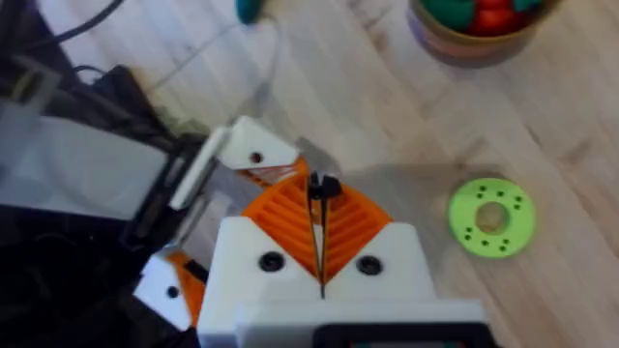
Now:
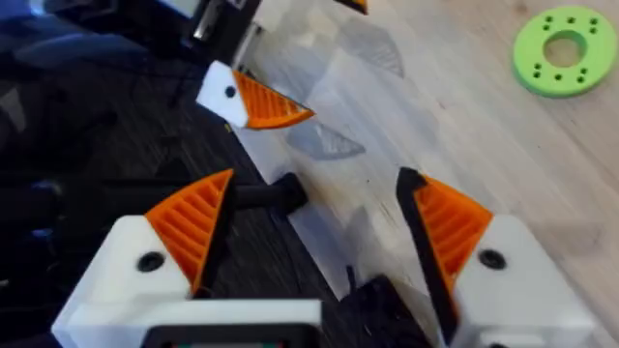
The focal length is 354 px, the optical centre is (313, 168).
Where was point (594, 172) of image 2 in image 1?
[503, 323]
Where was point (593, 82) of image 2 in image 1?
[512, 253]
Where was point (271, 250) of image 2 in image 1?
hidden
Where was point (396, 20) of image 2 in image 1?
[345, 151]
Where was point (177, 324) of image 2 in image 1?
on the gripper
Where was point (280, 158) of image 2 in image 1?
hidden
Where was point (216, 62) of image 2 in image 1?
[158, 261]
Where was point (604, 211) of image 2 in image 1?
out of view
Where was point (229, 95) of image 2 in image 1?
[172, 295]
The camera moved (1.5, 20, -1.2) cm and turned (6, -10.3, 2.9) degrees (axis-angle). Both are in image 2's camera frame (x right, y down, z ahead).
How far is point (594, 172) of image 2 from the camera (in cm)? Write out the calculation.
In image 1: (503, 323)
Lens distortion: small
With the camera's turn undone = (503, 323) rotated by (-6, 10.3, -2.9) degrees = (620, 381)
Disparity in y = 381 - 172 = 209 px
Pixels from centre = 381 - 168 = 213 px
Depth = (focal length · move down - pixels from centre · move ahead) / disparity = (354 · 20 - 213 · (-1.2)) / 209 = (7080 - (-255.6)) / 209 = 7335.6 / 209 = 35.1 cm
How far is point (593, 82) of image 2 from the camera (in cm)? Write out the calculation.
In image 1: (512, 253)
Lens distortion: small
With the camera's turn undone = (512, 253) rotated by (-6, 10.3, -2.9) degrees = (621, 294)
Disparity in y = 294 - 82 = 212 px
Pixels from centre = 294 - 168 = 126 px
Depth = (focal length · move down - pixels from centre · move ahead) / disparity = (354 · 20 - 126 · (-1.2)) / 212 = (7080 - (-151.2)) / 212 = 7231.2 / 212 = 34.1 cm
